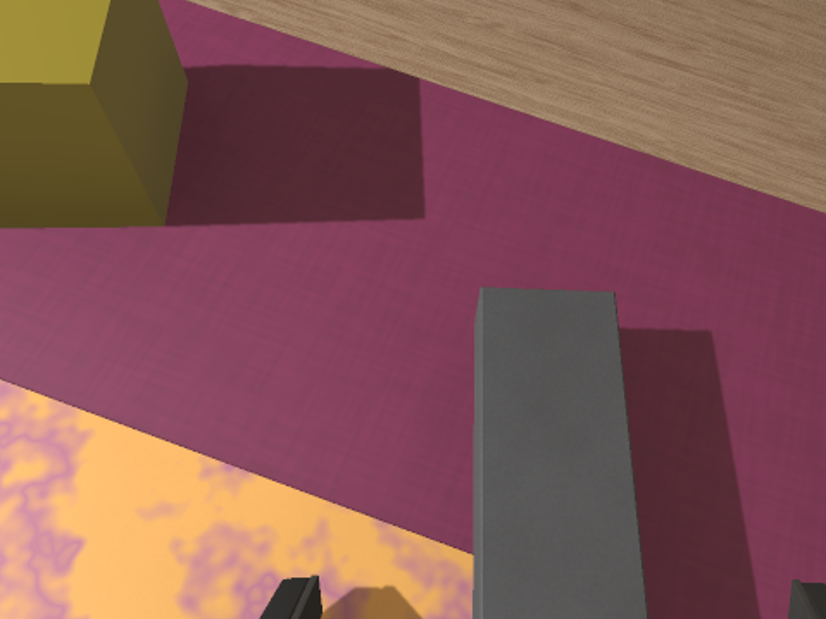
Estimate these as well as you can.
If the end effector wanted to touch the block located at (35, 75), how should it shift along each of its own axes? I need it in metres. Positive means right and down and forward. -0.117, -0.109, +0.032
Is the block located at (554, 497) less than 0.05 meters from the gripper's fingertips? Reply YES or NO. YES.
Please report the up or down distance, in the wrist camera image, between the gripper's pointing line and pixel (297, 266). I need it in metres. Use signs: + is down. -0.056
